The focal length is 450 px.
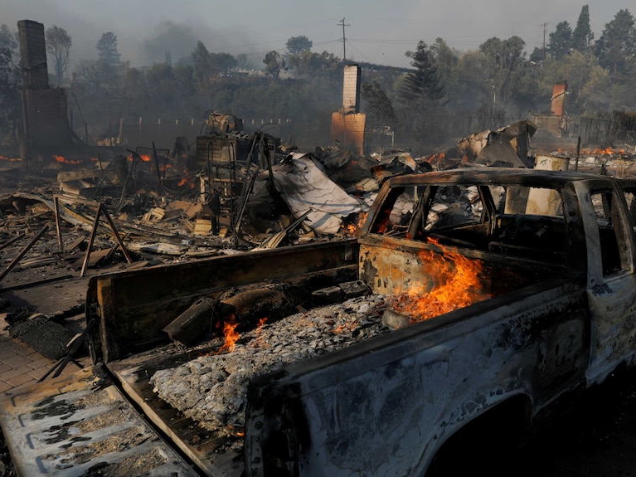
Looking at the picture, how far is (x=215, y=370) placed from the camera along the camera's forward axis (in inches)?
105

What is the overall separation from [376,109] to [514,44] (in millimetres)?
42223

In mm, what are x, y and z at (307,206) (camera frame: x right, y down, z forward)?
(-267, -803, 11260)

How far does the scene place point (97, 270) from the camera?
339 inches

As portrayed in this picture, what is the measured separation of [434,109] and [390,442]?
1932 inches

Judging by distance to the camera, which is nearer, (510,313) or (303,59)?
(510,313)

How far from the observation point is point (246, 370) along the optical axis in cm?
263

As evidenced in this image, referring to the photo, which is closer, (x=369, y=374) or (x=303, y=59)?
(x=369, y=374)

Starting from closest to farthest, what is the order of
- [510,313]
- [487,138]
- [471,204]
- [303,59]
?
[510,313] → [471,204] → [487,138] → [303,59]

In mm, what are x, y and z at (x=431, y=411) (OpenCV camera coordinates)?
(452, 686, 1802)

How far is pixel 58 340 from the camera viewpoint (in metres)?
5.10

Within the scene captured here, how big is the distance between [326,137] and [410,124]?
12.5 metres

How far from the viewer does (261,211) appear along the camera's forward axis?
36.3 ft

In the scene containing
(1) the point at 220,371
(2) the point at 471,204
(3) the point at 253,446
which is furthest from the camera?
(2) the point at 471,204

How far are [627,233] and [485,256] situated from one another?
0.95 metres

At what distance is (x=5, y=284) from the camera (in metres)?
7.66

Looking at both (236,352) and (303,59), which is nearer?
(236,352)

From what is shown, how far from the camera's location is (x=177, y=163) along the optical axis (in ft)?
75.7

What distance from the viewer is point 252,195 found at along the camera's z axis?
11.3 meters

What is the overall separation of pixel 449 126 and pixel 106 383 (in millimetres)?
47761

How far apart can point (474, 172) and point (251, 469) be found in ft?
9.24

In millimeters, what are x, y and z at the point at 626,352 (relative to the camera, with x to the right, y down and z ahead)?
(2089, 775, 3059)

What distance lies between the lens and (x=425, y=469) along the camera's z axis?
6.01 ft
